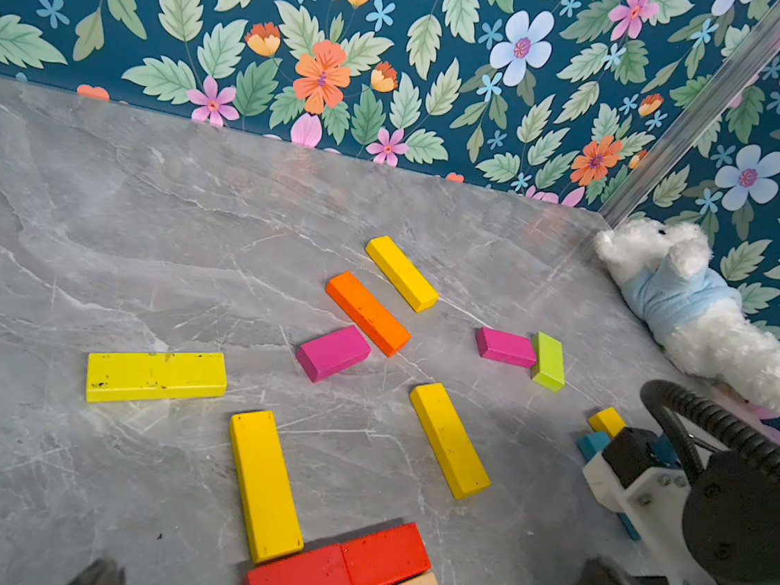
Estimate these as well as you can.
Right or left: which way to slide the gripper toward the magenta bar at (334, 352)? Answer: Left
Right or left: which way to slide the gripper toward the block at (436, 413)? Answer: Right
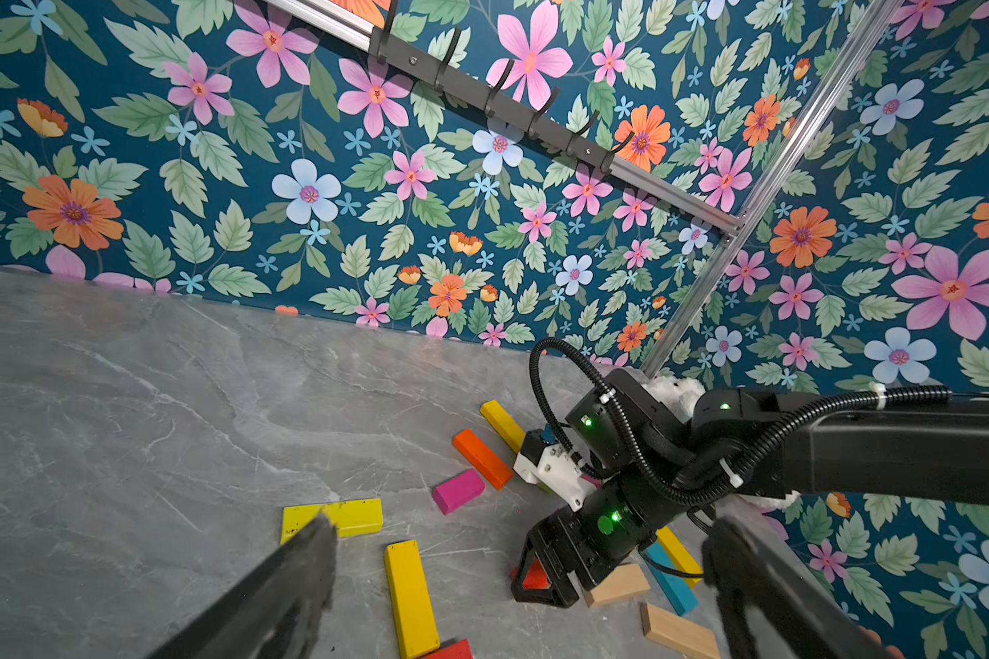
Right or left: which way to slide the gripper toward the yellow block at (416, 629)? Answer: Left
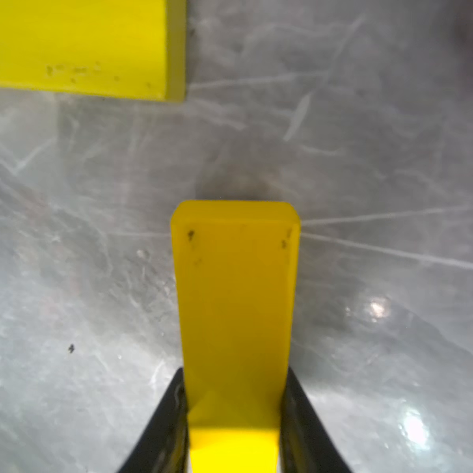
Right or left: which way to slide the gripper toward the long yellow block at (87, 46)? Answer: Left
